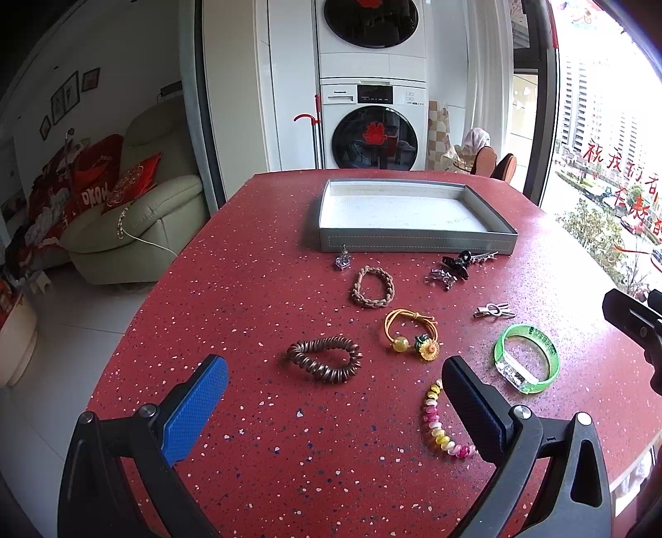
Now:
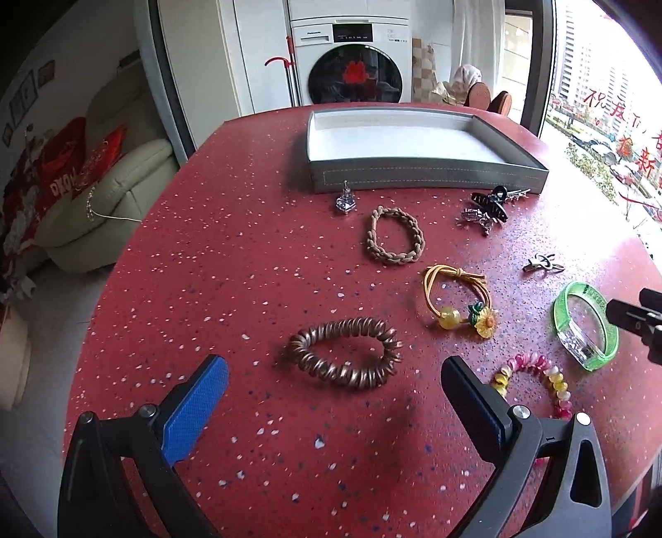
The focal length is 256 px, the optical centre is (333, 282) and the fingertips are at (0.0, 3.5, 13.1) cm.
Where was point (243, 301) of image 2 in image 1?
[261, 322]
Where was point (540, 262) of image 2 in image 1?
[489, 311]
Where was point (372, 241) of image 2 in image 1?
[356, 290]
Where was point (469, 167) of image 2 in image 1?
[445, 236]
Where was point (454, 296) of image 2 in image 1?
[409, 331]
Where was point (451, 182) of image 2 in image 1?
[428, 248]
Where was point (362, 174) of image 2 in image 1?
[358, 240]
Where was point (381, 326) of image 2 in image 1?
[349, 341]
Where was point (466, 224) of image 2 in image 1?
[432, 281]
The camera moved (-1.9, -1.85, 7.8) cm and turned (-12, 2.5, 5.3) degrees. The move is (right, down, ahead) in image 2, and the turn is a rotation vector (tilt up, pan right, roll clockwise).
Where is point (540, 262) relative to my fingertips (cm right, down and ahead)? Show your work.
Match in image 1: (489, 311)
Lens distortion: too large to triangulate
Depth ≈ 15.9 cm
Right of the camera ≈ 17.0 cm
Down from the camera ≈ -1.6 cm
Offset = (right, down, depth) - fingertips = (17.0, -1.6, 15.9) - (0.0, 3.5, 13.1) = (17.0, -5.1, 2.8) cm
Between the fingers? no
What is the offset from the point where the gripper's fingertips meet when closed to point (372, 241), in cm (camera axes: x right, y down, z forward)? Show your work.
Match in image 1: (356, 290)
Lens distortion: small
Corrected for the turn = (356, 290) rotated by (12, -2.5, -5.3) degrees = (343, 234)
Disparity in x = 343 - 372 = -29 px
Pixels from centre = 343 - 333 = 10 px
Depth = (focal length * move right - pixels from centre * move ahead) / disparity = (256 * (-1.9) - 10 * 7.8) / (-29) = (-486.4 - 78) / (-29) = -564.4 / (-29) = 19.5 cm
Right of the camera = (x - centre x) * depth / focal length = (372 - 333) * 19.5 / 256 = 3.0 cm
Down from the camera = (y - centre y) * depth / focal length = (241 - 282) * 19.5 / 256 = -3.1 cm
Offset = (right, down, depth) - fingertips = (3.0, -3.1, 19.5) - (0.0, 3.5, 13.1) = (3.0, -6.6, 6.4) cm
Between the fingers? no
